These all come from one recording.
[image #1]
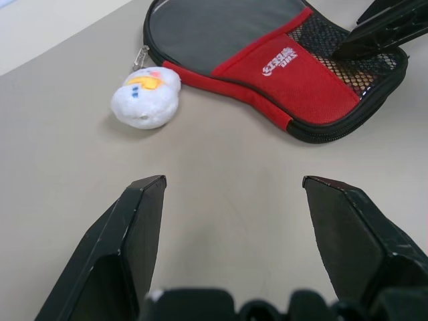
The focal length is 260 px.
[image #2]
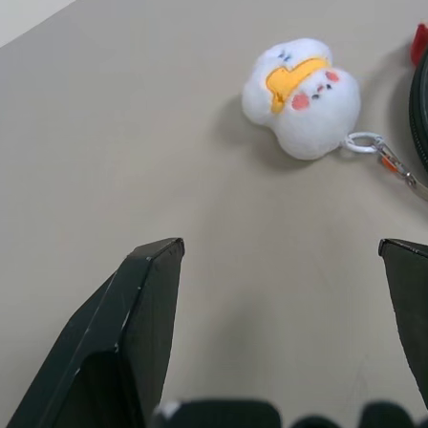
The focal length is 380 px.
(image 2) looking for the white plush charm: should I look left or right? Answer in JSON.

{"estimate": "right"}

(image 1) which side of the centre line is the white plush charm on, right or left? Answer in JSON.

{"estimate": "left"}

